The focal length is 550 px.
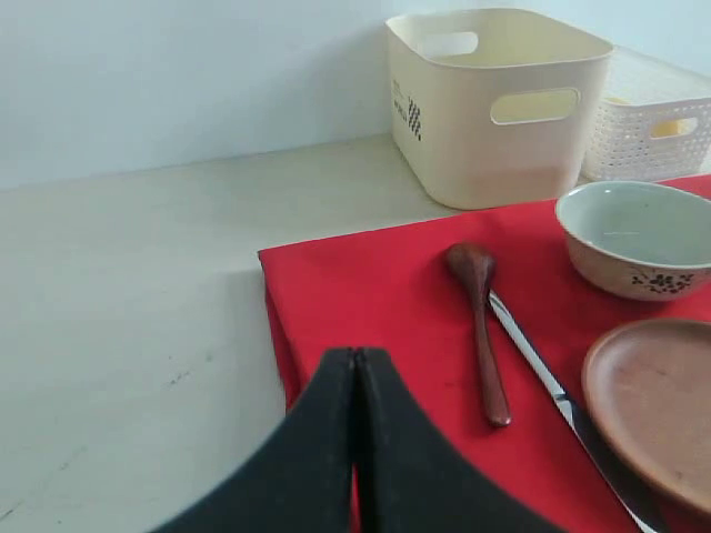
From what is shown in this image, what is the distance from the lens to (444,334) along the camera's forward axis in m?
0.377

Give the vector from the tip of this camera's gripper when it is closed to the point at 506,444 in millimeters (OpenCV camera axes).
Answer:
(82, 80, 184)

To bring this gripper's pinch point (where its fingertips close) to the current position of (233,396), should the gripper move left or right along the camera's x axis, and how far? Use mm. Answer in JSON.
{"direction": "left", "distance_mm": 77}

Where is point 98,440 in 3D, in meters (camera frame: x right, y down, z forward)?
(-0.150, 0.117, 0.325)

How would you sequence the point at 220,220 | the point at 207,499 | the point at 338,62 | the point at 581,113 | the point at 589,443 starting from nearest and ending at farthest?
the point at 207,499
the point at 589,443
the point at 581,113
the point at 220,220
the point at 338,62

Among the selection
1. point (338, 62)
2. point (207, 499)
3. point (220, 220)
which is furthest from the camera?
point (338, 62)

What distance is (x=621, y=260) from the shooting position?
36.8 centimetres

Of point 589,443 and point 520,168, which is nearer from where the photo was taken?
point 589,443

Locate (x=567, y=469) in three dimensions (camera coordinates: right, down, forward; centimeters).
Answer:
(11.2, 11.9, 28.9)

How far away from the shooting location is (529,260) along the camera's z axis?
445 mm

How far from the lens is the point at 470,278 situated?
415mm

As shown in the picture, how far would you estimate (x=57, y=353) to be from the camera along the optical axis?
1.279 feet

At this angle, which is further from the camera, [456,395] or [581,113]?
[581,113]

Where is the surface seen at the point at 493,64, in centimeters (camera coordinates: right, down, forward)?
(17.8, -22.4, 69.6)

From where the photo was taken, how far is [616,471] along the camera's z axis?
11.19 inches

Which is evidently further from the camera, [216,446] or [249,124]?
[249,124]

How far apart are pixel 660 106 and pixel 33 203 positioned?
25.37 inches

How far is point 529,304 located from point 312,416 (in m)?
0.344

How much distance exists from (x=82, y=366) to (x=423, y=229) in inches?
11.28

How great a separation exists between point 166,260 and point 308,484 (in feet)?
1.468

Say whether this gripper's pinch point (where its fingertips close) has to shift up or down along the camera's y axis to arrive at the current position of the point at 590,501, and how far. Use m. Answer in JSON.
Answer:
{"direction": "down", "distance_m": 0.097}

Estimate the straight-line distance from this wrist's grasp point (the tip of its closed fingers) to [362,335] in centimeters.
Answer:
26.0

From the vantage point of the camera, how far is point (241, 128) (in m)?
0.658

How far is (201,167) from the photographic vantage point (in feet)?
2.142

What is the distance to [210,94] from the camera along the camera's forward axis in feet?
2.057

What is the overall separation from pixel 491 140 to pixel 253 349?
0.274 m
